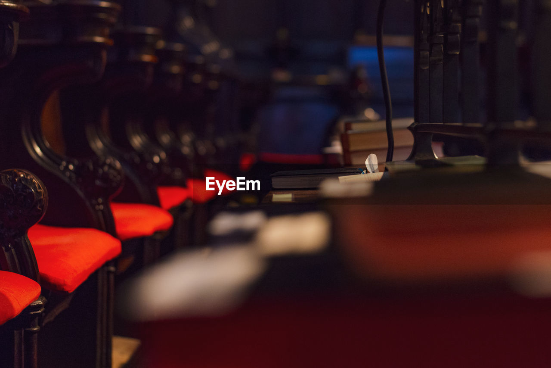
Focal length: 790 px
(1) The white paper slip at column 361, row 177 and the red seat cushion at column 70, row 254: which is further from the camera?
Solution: Probably the red seat cushion.
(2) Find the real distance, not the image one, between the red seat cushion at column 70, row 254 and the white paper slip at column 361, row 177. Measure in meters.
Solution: About 1.971 m.
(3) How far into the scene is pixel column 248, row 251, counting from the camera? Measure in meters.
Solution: It's 1.474 m away.
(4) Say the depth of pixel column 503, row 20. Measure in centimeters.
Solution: 184.7 cm or so.
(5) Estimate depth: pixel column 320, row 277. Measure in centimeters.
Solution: 147.1 cm.
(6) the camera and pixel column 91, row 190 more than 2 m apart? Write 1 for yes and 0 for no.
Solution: 1
